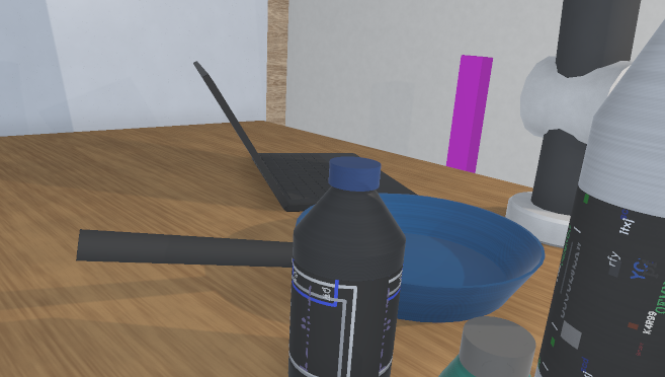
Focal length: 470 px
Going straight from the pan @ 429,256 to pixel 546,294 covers 0.121 metres.
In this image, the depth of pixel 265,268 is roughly 0.460 metres.
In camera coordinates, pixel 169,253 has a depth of 0.352 metres.
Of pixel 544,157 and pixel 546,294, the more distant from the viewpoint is pixel 544,157.
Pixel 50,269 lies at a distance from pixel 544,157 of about 0.549 metres.
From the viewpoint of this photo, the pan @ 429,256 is 0.495 metres away.
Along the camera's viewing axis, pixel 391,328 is 0.283 metres out.
